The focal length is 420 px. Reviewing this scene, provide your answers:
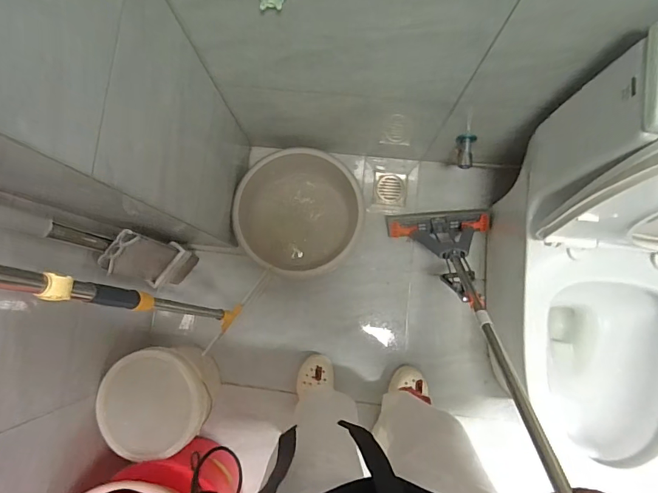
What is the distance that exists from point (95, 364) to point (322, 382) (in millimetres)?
596

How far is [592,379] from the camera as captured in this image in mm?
1024

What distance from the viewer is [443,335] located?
4.164 ft

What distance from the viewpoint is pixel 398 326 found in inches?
50.35

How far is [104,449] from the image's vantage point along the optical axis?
3.258ft

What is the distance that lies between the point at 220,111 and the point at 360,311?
2.292 ft

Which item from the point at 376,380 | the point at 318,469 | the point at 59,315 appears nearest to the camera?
the point at 318,469

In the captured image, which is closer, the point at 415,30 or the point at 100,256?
the point at 415,30

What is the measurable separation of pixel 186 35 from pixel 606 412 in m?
1.158

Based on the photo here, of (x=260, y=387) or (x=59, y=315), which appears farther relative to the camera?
(x=260, y=387)

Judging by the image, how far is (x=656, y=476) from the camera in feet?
3.974

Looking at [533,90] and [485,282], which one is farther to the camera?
[485,282]

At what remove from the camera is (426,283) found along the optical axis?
129.7 centimetres

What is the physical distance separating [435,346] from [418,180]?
0.497 meters

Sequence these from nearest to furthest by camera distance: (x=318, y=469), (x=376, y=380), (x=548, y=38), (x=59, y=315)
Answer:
(x=318, y=469) < (x=548, y=38) < (x=59, y=315) < (x=376, y=380)

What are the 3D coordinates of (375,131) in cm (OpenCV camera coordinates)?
(14.2, -36.0, 132.4)

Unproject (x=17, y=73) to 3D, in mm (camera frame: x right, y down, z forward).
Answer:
(-310, -173, 397)

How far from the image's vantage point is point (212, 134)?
0.971 meters

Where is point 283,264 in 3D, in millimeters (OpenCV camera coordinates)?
(-140, 55, 1263)

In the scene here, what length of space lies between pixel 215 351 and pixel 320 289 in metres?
0.356

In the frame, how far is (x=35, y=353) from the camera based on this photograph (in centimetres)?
76.5

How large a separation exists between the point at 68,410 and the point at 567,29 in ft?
4.007

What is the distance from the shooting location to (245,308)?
1211 mm
